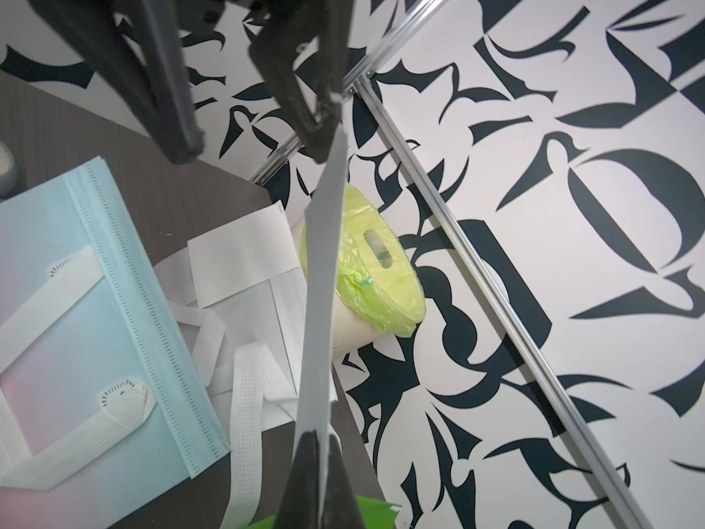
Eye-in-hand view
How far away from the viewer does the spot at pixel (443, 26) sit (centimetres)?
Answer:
approximately 74.9 cm
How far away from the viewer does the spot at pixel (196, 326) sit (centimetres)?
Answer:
approximately 30.3 cm
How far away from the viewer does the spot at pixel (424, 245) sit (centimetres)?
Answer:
approximately 73.9 cm
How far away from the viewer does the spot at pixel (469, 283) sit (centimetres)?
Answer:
approximately 68.3 cm
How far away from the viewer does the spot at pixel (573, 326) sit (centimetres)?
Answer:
approximately 58.5 cm
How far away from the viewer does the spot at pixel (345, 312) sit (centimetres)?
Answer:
approximately 44.6 cm
